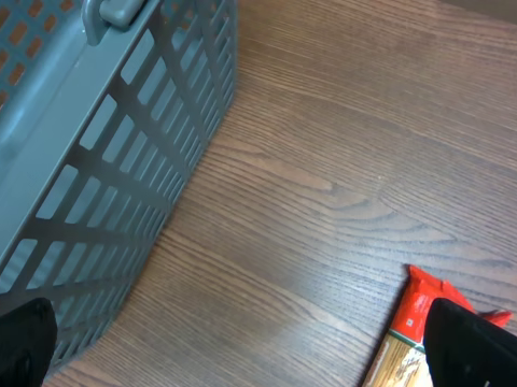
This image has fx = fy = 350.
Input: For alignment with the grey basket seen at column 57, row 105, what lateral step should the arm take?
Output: 0.070 m to the left
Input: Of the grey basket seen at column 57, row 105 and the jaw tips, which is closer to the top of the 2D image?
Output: the grey basket seen at column 57, row 105
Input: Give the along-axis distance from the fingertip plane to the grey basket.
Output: 0.068 m
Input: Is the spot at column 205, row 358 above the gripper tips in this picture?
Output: no
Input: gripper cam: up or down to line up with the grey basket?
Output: up
